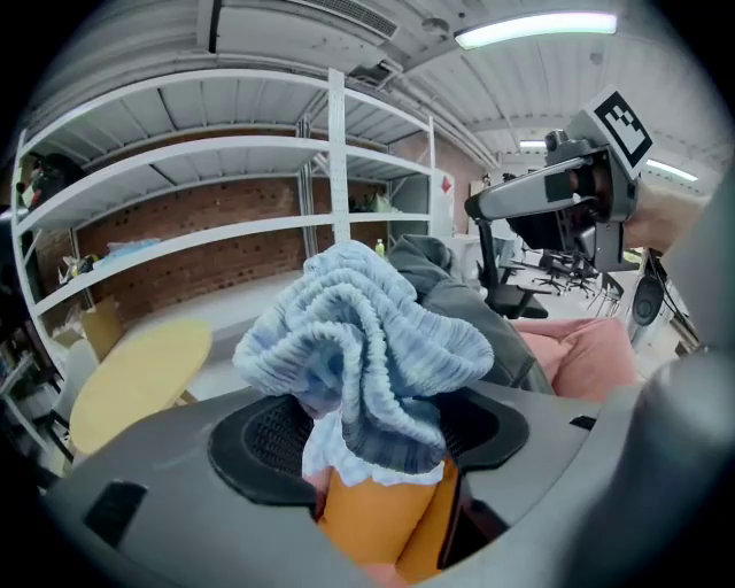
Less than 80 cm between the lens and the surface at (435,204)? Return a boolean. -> False
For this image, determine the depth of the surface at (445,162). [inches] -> Around 99.5 in
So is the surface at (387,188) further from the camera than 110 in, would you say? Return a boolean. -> False
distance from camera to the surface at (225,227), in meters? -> Around 0.638 m
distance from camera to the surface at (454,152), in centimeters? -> Around 262.3 cm
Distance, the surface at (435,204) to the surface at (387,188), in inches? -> Around 24.3 in
